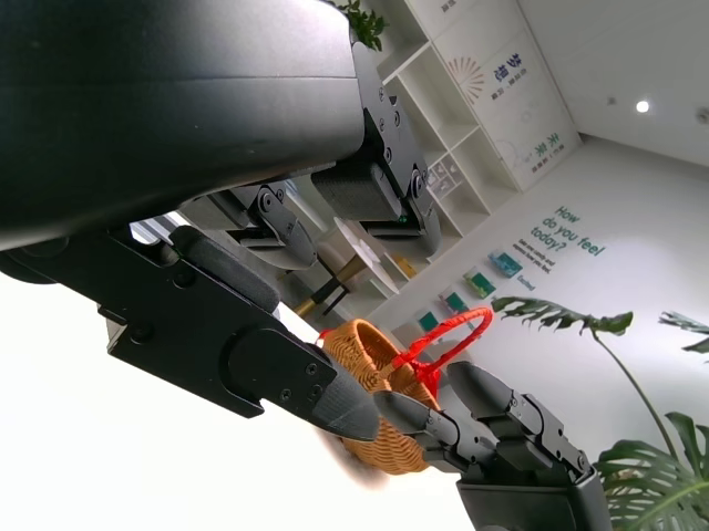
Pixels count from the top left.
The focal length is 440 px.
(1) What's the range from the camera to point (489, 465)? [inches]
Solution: The camera is 11.3 in from point (489, 465).
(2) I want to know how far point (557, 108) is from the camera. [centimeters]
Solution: About 393.1 cm from the camera.
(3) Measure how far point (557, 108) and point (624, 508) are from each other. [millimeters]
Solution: The distance is about 3531 mm.
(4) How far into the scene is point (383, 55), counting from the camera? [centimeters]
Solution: Maybe 385.5 cm.
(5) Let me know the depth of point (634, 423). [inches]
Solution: Roughly 99.0 in from the viewpoint.
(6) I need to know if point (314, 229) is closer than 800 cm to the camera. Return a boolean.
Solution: true
